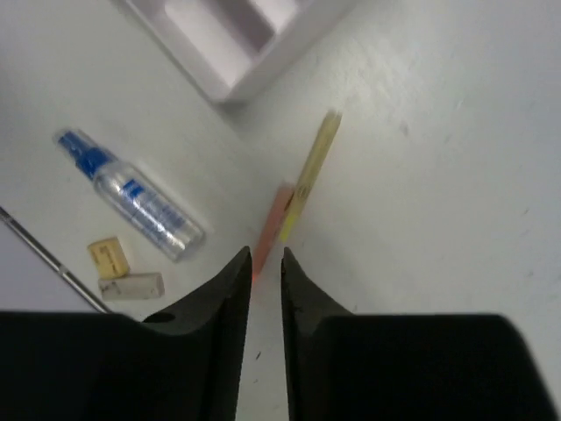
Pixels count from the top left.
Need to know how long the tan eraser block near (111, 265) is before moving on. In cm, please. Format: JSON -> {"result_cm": 3.4}
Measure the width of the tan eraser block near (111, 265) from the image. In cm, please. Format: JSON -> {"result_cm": 2.4}
